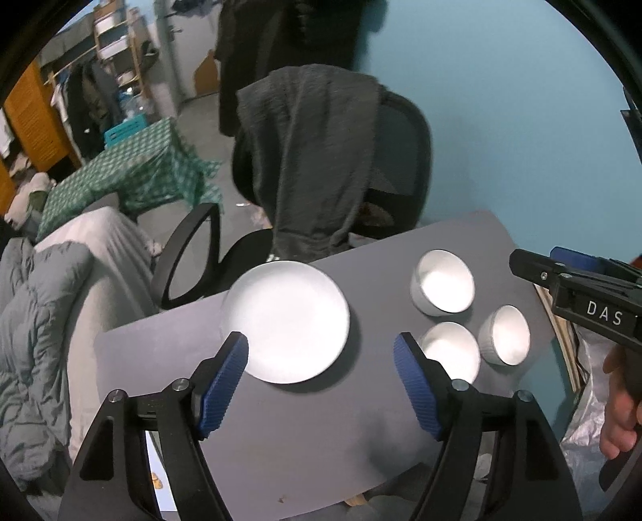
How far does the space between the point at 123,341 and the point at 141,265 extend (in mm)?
793

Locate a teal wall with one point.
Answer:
(521, 120)

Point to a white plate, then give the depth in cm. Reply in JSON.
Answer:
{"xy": [287, 320], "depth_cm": 34.6}

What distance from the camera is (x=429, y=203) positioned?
0.728m

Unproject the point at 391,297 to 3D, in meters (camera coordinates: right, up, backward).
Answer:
(0.116, -0.044, -0.383)

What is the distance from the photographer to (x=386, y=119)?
1.292 feet

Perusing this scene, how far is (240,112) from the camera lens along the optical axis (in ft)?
1.281

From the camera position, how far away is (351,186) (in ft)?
1.631

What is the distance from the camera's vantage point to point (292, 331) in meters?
0.342

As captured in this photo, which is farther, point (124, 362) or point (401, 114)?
point (401, 114)

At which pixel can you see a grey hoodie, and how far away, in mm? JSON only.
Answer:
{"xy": [316, 160], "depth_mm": 465}

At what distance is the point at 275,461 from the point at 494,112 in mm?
775

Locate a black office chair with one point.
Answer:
(188, 256)

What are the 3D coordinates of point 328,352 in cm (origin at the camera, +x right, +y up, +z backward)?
(1.2, -10.9, -31.7)

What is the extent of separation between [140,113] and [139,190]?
669 millimetres

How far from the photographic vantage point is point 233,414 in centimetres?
28.5

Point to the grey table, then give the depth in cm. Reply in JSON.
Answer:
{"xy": [304, 432], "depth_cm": 28.4}

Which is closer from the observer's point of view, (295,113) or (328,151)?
(295,113)

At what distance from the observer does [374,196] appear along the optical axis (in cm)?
52.2

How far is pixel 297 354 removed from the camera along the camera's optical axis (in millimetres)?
328

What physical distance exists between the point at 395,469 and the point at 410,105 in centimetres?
60.4

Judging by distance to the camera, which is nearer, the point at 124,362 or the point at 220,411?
the point at 220,411
